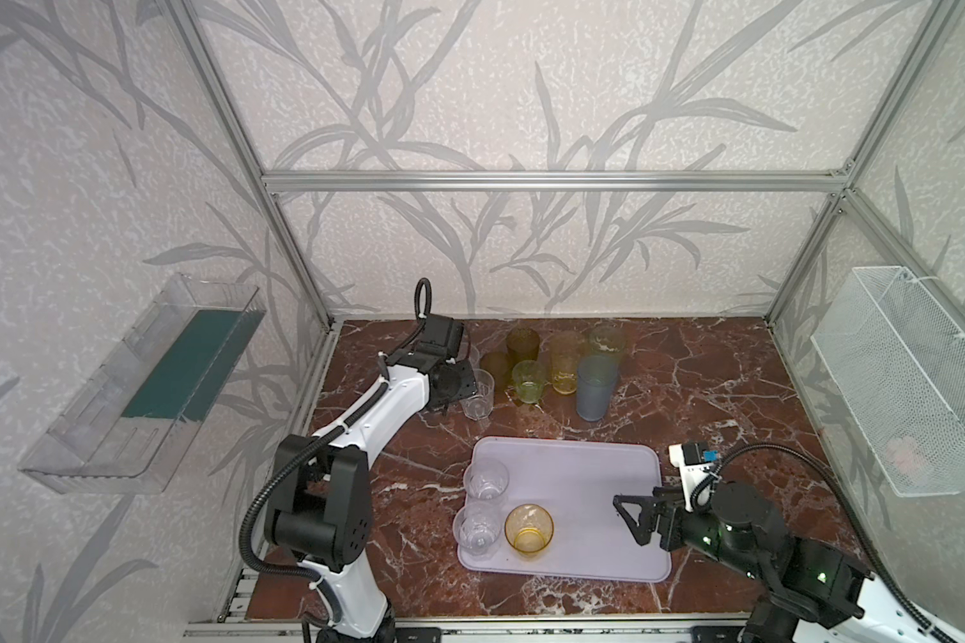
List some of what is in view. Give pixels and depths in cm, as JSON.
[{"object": "green short glass", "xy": [530, 375], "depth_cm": 107.2}, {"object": "yellow short glass", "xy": [530, 527], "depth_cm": 86.9}, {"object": "pink object in basket", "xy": [901, 451], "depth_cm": 76.6}, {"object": "tall yellow glass", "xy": [562, 348], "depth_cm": 104.8}, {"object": "tall green glass", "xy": [607, 332], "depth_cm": 127.0}, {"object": "horizontal aluminium frame bar", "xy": [806, 182], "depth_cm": 97.9}]
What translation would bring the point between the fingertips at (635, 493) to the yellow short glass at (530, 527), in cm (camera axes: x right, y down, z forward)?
-16.4, 10.2, 13.7
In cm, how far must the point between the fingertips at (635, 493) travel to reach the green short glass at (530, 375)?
41.5
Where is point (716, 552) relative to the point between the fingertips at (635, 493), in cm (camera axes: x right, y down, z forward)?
7.6, 3.9, -12.7
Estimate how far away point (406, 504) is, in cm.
91.8
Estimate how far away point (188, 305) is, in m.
0.790
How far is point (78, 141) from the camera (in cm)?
59.8
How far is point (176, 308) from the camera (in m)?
0.765
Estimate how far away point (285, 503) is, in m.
0.486
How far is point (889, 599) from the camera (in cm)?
49.9
